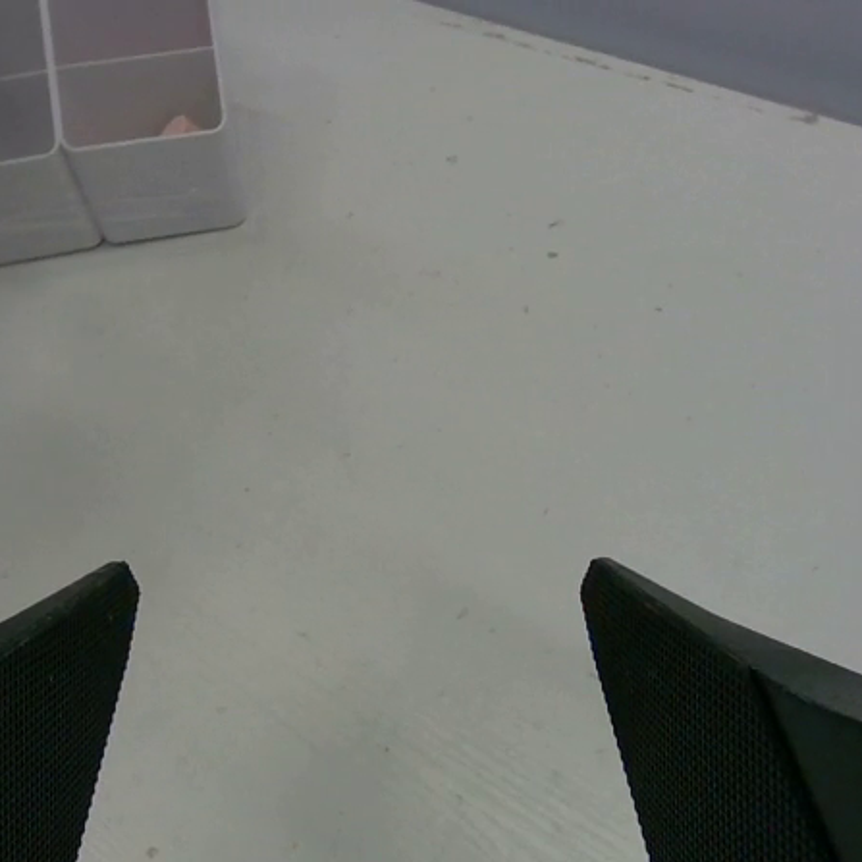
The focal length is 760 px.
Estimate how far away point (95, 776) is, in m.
0.13
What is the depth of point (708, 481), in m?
0.36
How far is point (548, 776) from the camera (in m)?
0.30
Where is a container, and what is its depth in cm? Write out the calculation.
Location: (134, 62)
Edge pixels: (60, 126), (224, 99)
Apparent size = sqrt((224 - 60)^2 + (126 - 99)^2) = 166 px
True size: about 9.5 cm
Depth = focal length * true size / apparent size = 760 * 9.5 / 166 = 43.5 cm
